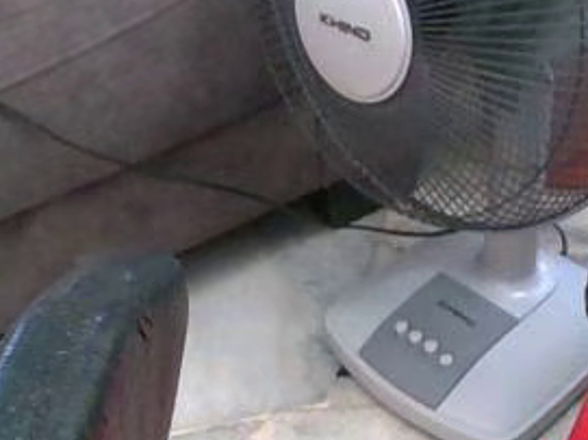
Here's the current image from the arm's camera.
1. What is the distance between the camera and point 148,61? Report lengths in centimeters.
around 67.6 cm
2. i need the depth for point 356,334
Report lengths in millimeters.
around 792 mm
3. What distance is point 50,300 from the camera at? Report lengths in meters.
around 0.082 m
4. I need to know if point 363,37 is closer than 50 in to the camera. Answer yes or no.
yes
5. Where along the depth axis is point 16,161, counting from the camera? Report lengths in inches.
around 26.1 in
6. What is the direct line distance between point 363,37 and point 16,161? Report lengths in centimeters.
around 29.3 cm
